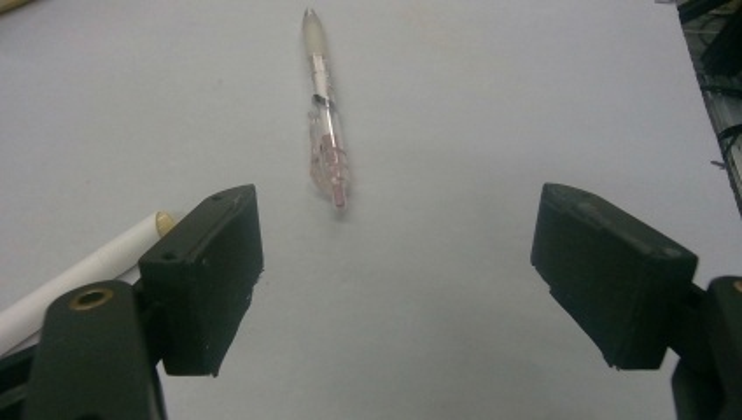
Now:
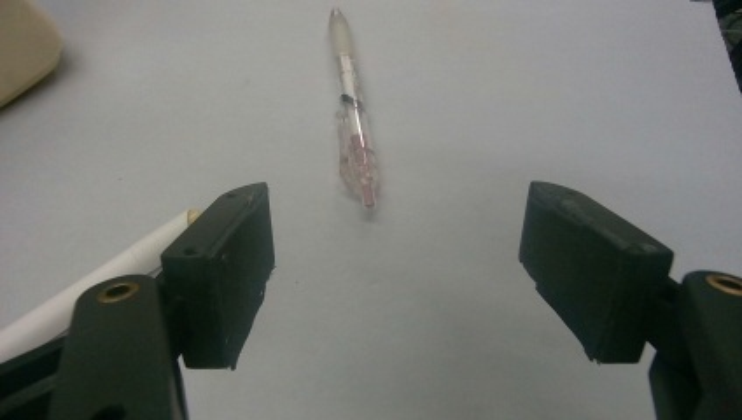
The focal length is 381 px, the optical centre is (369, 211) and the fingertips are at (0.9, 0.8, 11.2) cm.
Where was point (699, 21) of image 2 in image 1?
[663, 22]
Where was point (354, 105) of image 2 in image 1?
[326, 106]
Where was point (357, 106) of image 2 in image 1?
[329, 106]
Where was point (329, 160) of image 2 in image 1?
[301, 160]
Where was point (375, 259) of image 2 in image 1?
[346, 259]
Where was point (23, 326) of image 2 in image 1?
out of view
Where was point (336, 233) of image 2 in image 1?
[307, 233]
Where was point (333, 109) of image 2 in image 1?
[305, 109]
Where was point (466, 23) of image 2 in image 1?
[441, 24]
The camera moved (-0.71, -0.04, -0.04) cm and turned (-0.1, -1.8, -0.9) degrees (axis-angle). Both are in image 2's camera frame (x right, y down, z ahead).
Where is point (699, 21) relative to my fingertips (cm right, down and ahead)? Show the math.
Same point in image 1: (663, 22)
Lens distortion: small
Without the rotation = (663, 22) rotated by (0.1, 1.8, 0.9) degrees = (686, 21)
Parallax in x = 686 - 699 = -13 px
Pixels from centre = 686 - 369 = 317 px
Depth = (focal length * move right - pixels from centre * move ahead) / parallax = (381 * (-0.71) - 317 * (-0.04)) / (-13) = (-270.51 - (-12.68)) / (-13) = -257.83 / (-13) = 19.8 cm
Right of the camera ≈ 17.3 cm
Down from the camera ≈ -9.9 cm
Offset = (right, down, depth) - fingertips = (17.3, -9.9, 19.8) - (0.9, 0.8, 11.2) = (16.4, -10.7, 8.6) cm
Between the fingers? no
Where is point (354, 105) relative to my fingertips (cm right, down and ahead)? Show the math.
Same point in image 1: (326, 106)
Lens distortion: small
Without the rotation = (326, 106) rotated by (0.1, 1.8, 0.9) degrees = (340, 105)
Parallax in x = 340 - 354 = -14 px
Pixels from centre = 340 - 369 = -29 px
Depth = (focal length * move right - pixels from centre * move ahead) / parallax = (381 * (-0.71) - (-29) * (-0.04)) / (-14) = (-270.51 - 1.16) / (-14) = -271.67 / (-14) = 19.4 cm
Right of the camera = (x - centre x) * depth / focal length = (354 - 369) * 19.4 / 381 = -0.8 cm
Down from the camera = (y - centre y) * depth / focal length = (105 - 211) * 19.4 / 381 = -5.4 cm
Offset = (right, down, depth) - fingertips = (-0.8, -5.4, 19.4) - (0.9, 0.8, 11.2) = (-1.7, -6.2, 8.2) cm
Between the fingers? no
